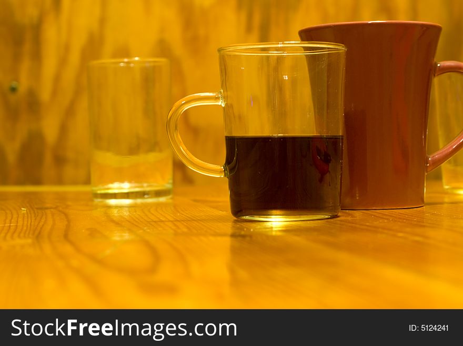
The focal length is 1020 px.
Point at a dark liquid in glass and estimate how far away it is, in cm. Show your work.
Location: (284, 176)
Edges: (227, 176), (340, 176)
Size in the image = 340 - 227 = 113 px
Actual size ~ 6.5 cm
Distance from the camera = focal length * actual size / size in the image = 1020 * 6.5 / 113 = 58.7 cm
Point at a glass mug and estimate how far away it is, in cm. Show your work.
Location: (276, 129)
Edges: (274, 43), (278, 219)
Size in the image = sqrt((278 - 274)**2 + (219 - 43)**2) = 176 px
Actual size ~ 10.2 cm
Distance from the camera = focal length * actual size / size in the image = 1020 * 10.2 / 176 = 59.1 cm
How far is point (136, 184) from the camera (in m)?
0.762
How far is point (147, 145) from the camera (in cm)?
77.0
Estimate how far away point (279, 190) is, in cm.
58.4
